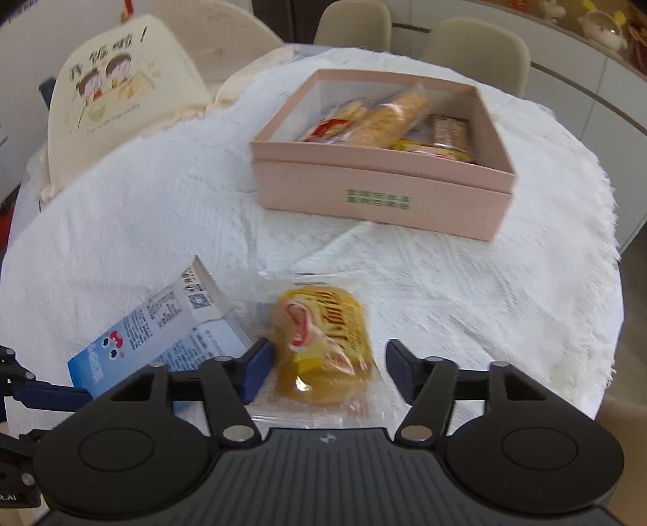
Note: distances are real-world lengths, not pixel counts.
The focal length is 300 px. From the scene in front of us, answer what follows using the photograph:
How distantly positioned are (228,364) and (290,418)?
8.3 cm

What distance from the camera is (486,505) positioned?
36 mm

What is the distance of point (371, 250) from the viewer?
22.5 centimetres

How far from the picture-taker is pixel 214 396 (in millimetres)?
69

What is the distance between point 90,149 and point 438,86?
22.18 inches

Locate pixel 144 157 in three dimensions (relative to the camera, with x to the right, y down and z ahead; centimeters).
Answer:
(-26.6, -17.1, 35.3)

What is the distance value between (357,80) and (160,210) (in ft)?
0.900

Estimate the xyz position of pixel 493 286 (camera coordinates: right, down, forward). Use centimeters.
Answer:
(12.3, 0.8, 20.0)

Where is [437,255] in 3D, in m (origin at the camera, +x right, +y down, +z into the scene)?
(0.084, -0.015, 0.220)

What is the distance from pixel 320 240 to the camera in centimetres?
23.5

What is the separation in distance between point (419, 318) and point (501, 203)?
10.6 cm

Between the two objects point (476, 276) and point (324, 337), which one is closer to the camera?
point (324, 337)

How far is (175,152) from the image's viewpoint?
1.137ft

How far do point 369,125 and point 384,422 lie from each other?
0.237 m

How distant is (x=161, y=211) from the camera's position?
277mm

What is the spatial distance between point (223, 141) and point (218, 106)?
0.128 meters

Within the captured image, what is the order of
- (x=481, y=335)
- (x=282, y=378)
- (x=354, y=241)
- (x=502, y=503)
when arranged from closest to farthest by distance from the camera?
(x=502, y=503)
(x=282, y=378)
(x=481, y=335)
(x=354, y=241)

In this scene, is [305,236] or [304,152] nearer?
[304,152]

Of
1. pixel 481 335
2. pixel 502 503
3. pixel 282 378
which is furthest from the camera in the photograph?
pixel 481 335

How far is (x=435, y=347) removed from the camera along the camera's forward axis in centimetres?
18.0

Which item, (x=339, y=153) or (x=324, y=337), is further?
(x=339, y=153)

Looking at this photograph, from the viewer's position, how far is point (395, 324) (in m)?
0.191

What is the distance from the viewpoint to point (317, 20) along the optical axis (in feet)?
4.131
